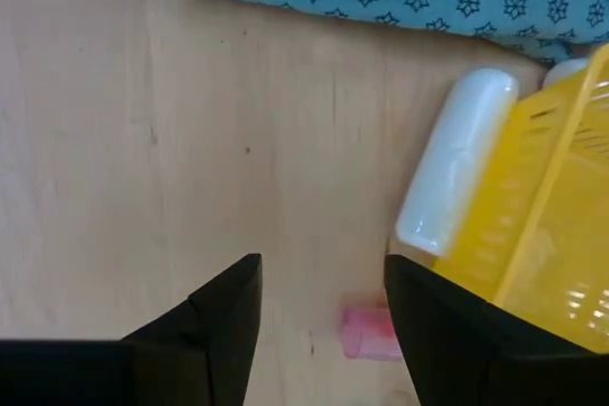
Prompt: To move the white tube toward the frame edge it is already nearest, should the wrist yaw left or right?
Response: left

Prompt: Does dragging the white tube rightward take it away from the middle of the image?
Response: yes

